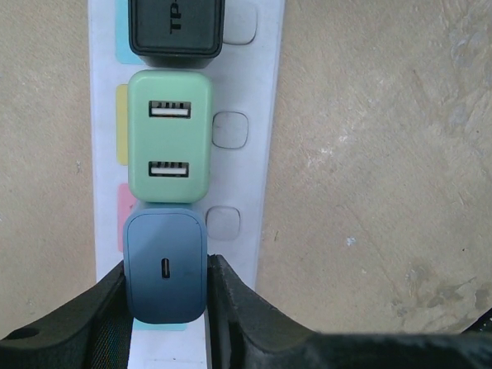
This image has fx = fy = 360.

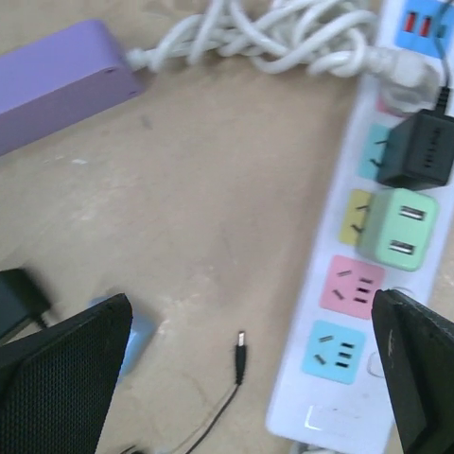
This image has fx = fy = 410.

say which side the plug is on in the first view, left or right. Left.
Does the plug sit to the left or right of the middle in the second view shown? Right.
